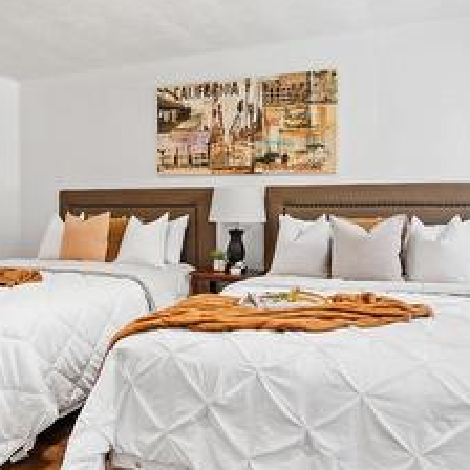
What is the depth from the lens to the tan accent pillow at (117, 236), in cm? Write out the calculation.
Edges: (121, 216), (105, 261)
True span across the view ≈ 38.1 cm
Span in the image = √((121 − 105)² + (261 − 216)²) = 48 px
Focal length ≈ 520 px
Depth = focal length × true span / span in the image = 520 × 38.1 / 48 = 412.8 cm
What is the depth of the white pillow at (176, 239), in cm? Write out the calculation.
Edges: (179, 216), (171, 265)
True span across the view ≈ 38.9 cm
Span in the image = √((179 − 171)² + (265 − 216)²) = 50 px
Depth = focal length × true span / span in the image = 520 × 38.9 / 50 = 404.6 cm
